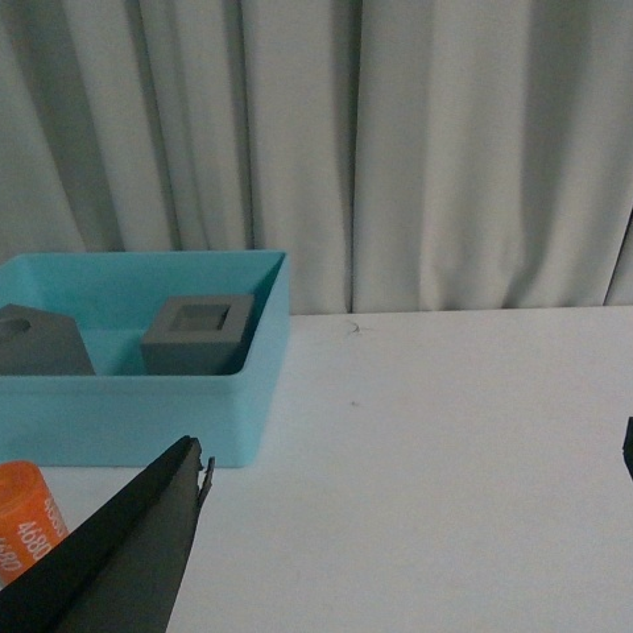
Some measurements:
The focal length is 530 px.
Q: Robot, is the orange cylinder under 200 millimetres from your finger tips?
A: nope
